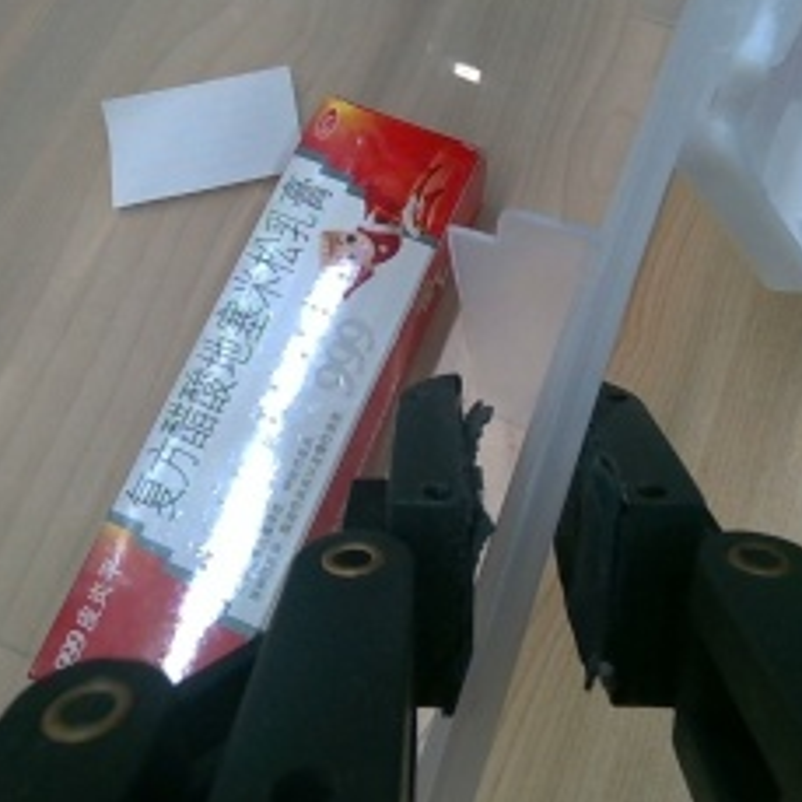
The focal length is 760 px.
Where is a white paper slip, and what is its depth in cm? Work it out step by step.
Pixel: (201, 134)
Edges: (110, 155), (296, 118)
Size in the image = √((296 − 110)² + (155 − 118)²) = 190 px
Physical size ≈ 5.2 cm
Depth = focal length × physical size ÷ size in the image = 760 × 5.2 ÷ 190 = 20.8 cm
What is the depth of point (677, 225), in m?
0.195
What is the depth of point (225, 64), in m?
0.214
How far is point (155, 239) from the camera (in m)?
0.200
